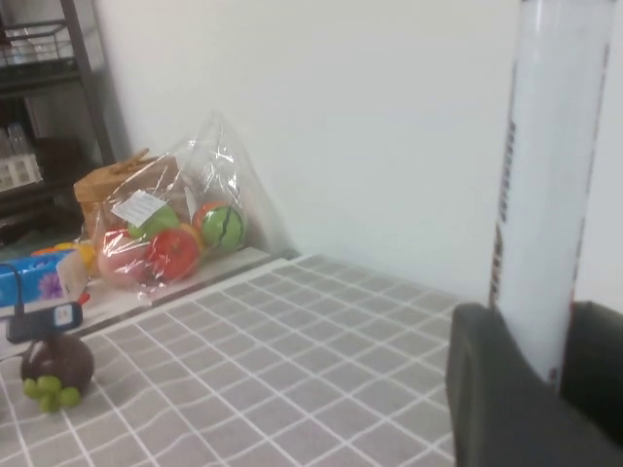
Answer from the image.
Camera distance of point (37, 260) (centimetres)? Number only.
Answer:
88.2
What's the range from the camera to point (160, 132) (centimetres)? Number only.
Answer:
122.4
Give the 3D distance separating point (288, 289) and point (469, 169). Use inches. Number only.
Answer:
11.3
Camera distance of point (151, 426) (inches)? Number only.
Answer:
20.0
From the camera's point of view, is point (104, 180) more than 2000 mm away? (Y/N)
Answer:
N
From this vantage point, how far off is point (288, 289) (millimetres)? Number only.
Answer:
771
